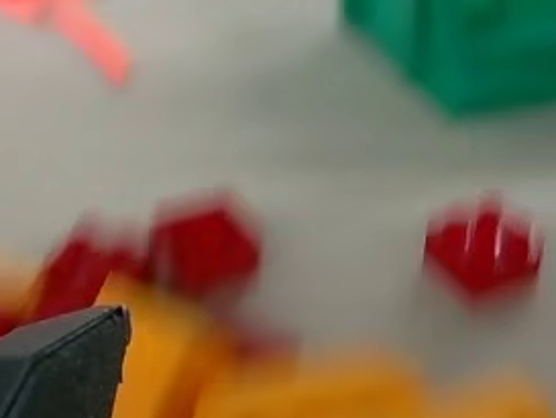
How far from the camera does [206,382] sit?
0.694 feet

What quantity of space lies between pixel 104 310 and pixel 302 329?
0.17 m

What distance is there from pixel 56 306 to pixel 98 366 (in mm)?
140

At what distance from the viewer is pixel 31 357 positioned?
0.255 feet

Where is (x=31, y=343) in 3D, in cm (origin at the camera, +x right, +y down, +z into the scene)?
(-2.5, 1.4, 8.2)

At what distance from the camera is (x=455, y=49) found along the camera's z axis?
1.262 feet

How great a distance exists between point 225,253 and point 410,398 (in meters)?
0.09

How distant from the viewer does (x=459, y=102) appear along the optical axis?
40.1 cm

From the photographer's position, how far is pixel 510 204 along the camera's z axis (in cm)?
33.1

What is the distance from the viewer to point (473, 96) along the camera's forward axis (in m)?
0.40

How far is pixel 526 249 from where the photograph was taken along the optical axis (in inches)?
11.09

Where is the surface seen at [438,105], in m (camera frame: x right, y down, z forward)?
(0.083, -0.053, 0.414)

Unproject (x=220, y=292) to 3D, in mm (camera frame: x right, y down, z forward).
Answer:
(-19, 29, 280)

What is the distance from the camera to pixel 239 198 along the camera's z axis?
1.091 ft

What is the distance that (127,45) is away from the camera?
1.571ft
